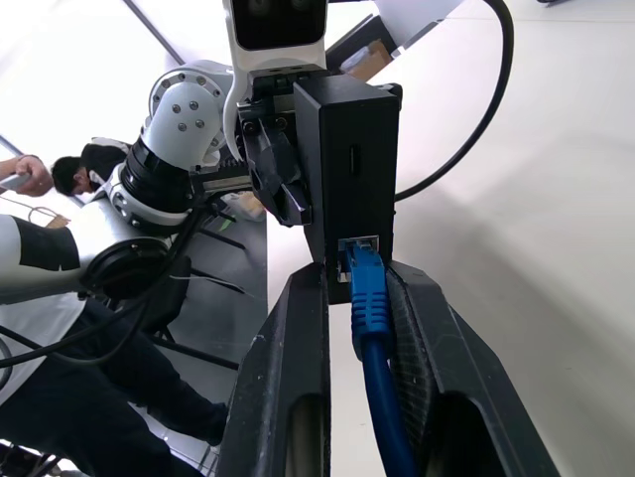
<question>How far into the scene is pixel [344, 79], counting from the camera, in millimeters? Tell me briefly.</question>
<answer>The range from the camera to pixel [344, 79] is 107 millimeters.</answer>
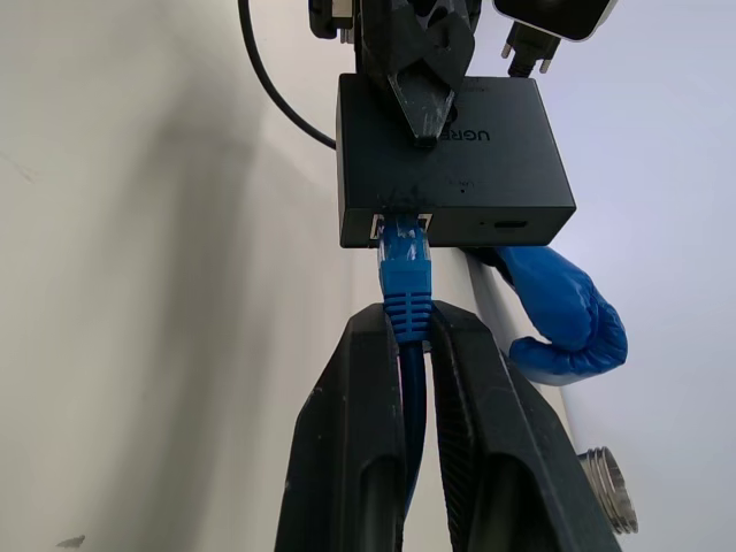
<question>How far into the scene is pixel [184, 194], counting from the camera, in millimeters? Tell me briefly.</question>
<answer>The range from the camera to pixel [184, 194] is 202 millimeters.</answer>
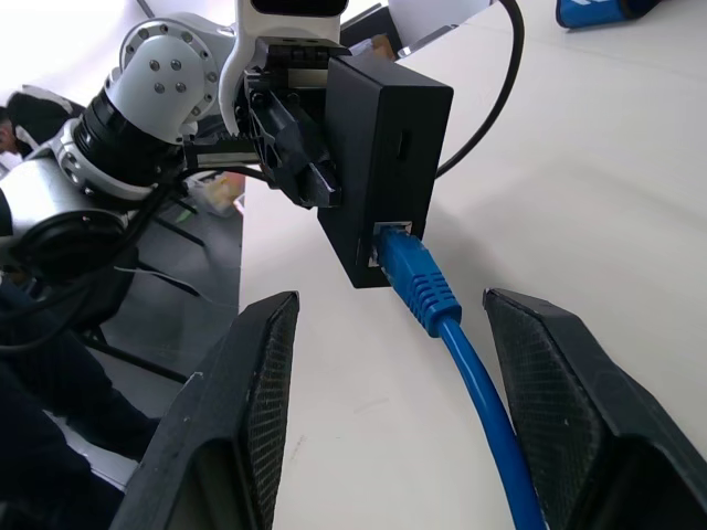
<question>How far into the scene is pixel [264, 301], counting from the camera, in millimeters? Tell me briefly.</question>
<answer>The range from the camera to pixel [264, 301] is 86 millimeters.</answer>
